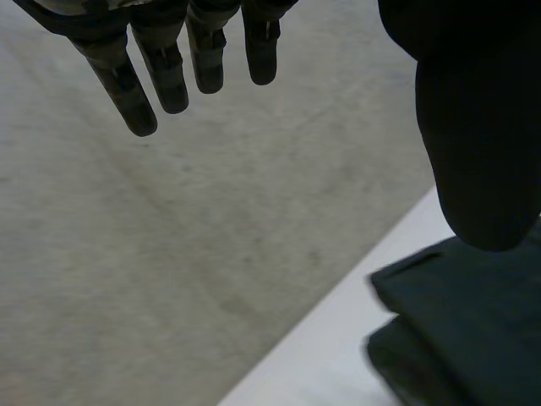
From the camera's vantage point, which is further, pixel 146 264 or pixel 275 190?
pixel 275 190

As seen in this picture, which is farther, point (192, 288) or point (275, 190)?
point (275, 190)

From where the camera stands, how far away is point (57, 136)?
54.5cm

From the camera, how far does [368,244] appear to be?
70.6 cm

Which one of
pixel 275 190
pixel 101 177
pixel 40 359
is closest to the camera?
pixel 40 359

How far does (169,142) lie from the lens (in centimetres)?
60.7

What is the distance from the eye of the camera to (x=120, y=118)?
58.6cm

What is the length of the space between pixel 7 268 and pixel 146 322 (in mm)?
216

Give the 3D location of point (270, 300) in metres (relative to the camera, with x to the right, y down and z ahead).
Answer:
(-0.002, 0.174, 0.607)

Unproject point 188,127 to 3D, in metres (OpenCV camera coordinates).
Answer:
(-0.157, -0.148, 0.625)

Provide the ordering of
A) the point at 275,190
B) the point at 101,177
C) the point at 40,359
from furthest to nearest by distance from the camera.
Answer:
the point at 275,190 → the point at 101,177 → the point at 40,359

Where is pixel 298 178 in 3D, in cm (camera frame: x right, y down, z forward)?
(5.6, -5.5, 68.3)

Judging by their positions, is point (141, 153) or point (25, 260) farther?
point (141, 153)

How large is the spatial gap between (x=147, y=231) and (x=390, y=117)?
2.019ft

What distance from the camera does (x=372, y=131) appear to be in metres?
0.78

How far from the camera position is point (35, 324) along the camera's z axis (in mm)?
481

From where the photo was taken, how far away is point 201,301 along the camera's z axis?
22.31 inches

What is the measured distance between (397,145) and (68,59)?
0.70m

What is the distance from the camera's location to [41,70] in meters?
0.56

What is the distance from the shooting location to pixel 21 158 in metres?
0.52

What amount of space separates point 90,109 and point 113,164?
10.6 centimetres

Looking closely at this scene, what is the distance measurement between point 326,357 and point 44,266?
0.44 m

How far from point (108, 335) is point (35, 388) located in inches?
4.29
